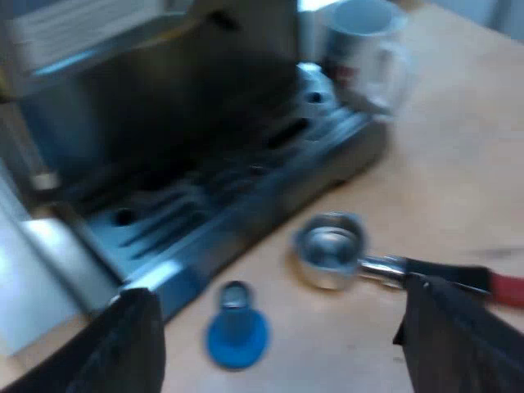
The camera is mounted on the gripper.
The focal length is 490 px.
which farther the white mug vs the metal holder: the white mug
the blue tamper width estimate: 4.7 cm
